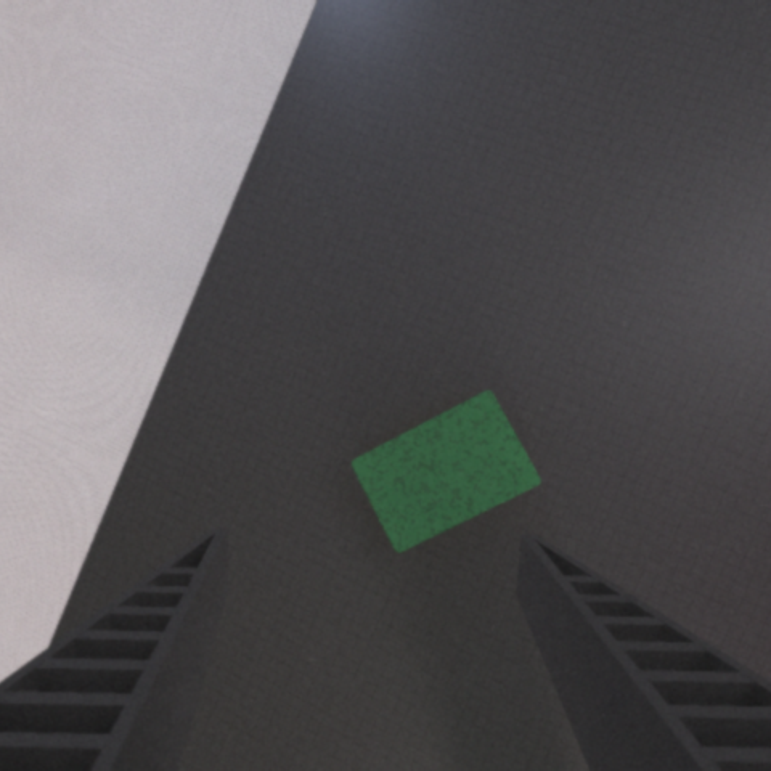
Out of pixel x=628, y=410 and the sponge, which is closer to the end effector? the sponge
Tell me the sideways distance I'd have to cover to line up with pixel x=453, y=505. right by 6.8 centimeters
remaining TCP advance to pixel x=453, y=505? 24.1 centimeters
